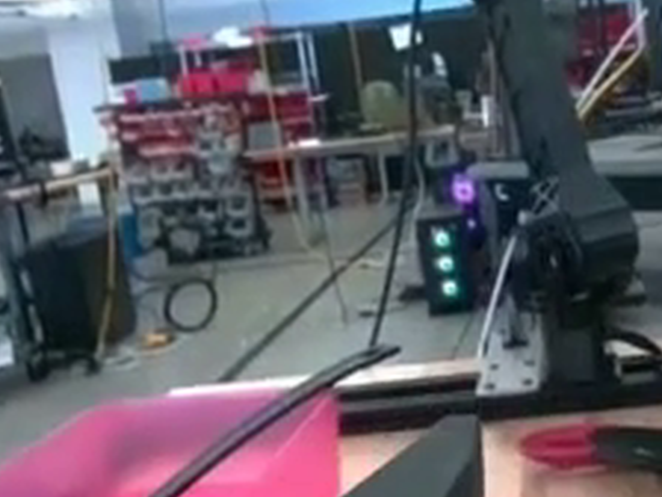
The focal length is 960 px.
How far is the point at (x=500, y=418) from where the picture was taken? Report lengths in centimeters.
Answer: Its depth is about 69.0 centimeters.
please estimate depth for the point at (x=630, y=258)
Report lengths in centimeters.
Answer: 67.9 centimeters, roughly.
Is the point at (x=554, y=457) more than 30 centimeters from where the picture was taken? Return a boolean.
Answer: True
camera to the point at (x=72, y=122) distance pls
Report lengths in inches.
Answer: 182.8 inches, roughly.
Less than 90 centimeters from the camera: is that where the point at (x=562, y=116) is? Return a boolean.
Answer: True
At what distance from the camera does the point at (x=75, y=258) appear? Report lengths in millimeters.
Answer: Its depth is about 3761 millimeters.
